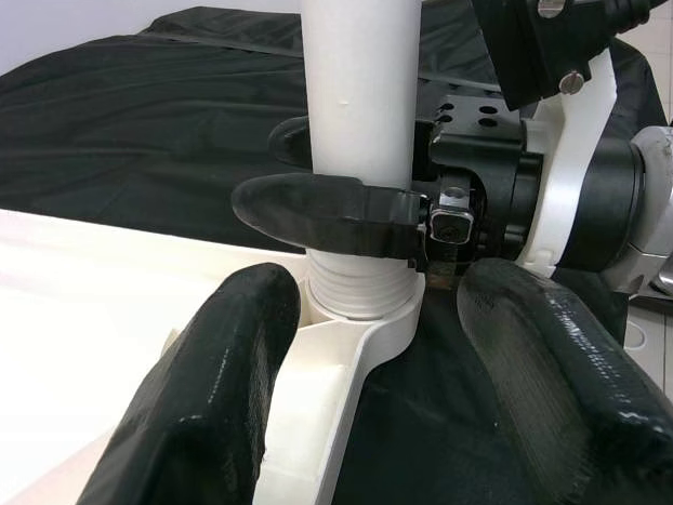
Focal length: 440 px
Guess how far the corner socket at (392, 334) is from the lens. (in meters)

0.205 meters

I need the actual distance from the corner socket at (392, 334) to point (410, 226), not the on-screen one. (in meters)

0.079 meters

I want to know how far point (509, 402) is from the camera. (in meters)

0.076 meters

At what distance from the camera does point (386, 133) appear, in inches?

5.8 inches

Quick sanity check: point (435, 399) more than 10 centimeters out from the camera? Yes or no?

yes

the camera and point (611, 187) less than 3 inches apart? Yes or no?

no

